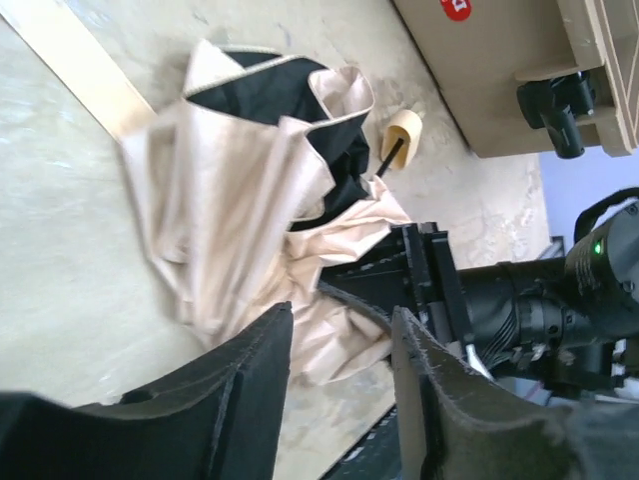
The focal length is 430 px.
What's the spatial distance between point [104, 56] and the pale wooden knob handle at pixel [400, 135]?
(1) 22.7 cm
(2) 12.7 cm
1
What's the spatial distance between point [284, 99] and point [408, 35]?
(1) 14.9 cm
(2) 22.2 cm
2
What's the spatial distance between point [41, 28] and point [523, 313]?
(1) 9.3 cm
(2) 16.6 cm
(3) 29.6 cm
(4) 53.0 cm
3
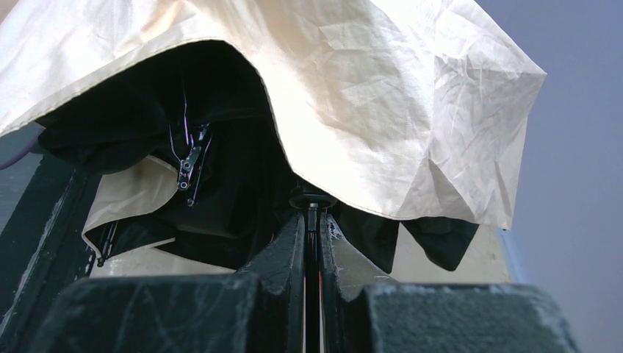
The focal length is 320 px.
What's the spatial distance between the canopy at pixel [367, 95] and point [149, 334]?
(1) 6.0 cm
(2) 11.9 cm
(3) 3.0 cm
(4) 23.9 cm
2
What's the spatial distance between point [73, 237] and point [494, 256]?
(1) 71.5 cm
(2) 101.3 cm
1
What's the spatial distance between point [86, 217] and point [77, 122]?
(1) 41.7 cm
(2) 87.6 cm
1
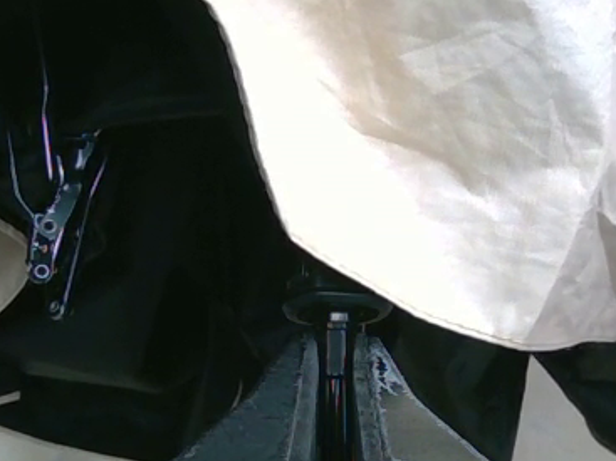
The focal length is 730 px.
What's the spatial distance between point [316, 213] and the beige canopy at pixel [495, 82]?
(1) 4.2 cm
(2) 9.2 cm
1
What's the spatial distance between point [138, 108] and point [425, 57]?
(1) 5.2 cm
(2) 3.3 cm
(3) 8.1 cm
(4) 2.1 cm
1
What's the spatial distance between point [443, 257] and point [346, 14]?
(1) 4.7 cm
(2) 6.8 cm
1
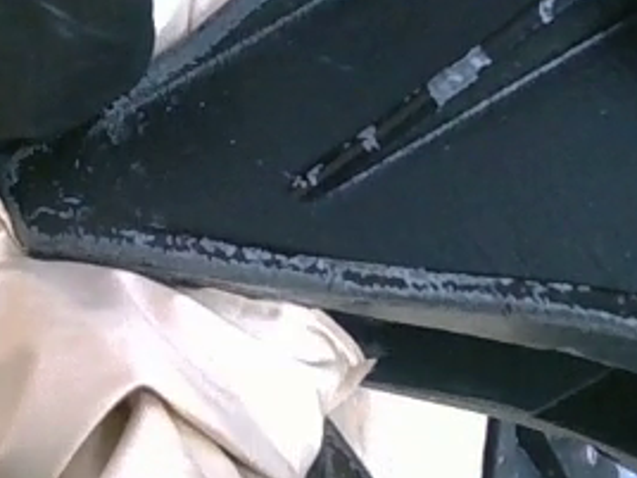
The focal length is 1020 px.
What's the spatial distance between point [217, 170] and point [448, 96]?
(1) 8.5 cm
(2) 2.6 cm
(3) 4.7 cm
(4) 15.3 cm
2
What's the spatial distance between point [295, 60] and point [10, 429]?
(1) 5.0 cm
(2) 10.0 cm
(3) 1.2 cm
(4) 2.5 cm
1
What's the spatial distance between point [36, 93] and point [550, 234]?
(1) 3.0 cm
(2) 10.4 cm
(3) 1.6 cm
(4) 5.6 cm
4
